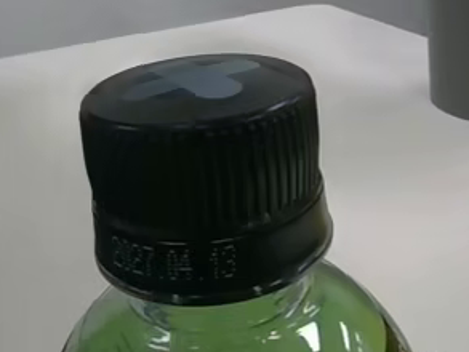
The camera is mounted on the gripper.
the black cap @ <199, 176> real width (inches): 1.1
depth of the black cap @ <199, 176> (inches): 2.7
